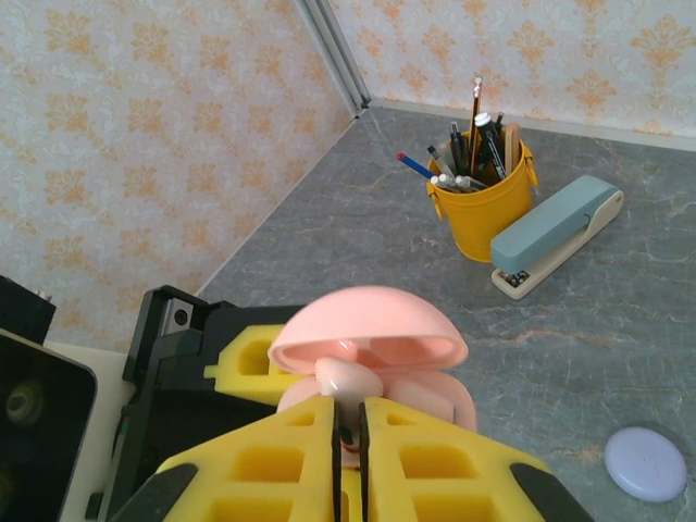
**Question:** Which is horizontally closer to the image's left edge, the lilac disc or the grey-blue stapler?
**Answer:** the grey-blue stapler

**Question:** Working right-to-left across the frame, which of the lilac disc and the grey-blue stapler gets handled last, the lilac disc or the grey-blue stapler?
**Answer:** the grey-blue stapler

